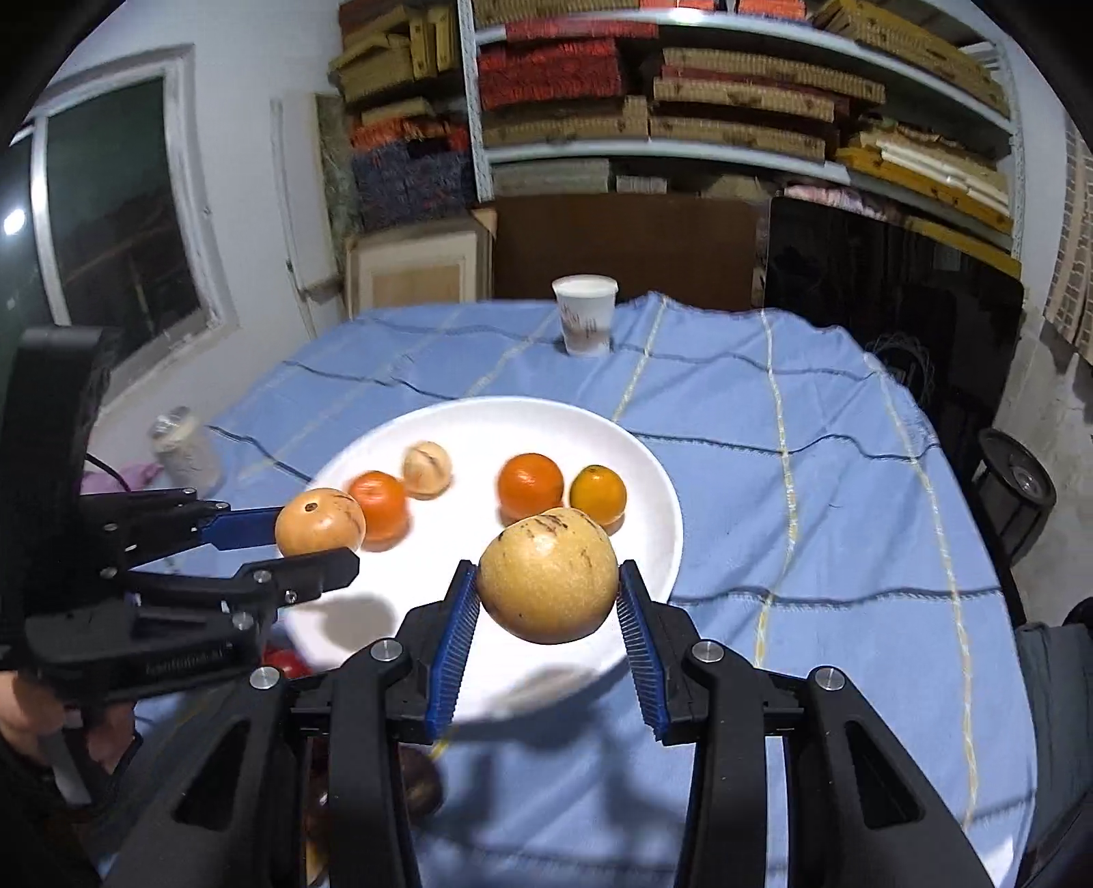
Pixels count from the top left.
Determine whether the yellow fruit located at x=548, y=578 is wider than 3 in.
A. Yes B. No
B.
